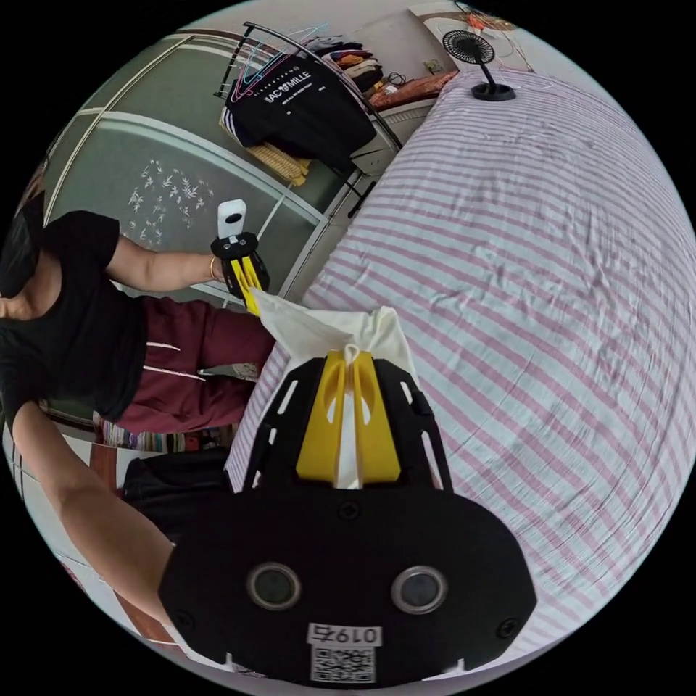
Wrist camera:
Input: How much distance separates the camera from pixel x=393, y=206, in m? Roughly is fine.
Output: Around 0.41 meters.
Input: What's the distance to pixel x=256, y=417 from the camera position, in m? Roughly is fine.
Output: Around 0.59 meters.
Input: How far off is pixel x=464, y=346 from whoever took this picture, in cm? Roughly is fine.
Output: Around 27 centimeters.
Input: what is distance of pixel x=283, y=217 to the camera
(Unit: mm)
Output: Around 1363 millimeters.
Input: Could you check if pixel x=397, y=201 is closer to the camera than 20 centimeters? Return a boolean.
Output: False
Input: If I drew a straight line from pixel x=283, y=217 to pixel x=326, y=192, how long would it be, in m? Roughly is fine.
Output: Around 0.46 meters.
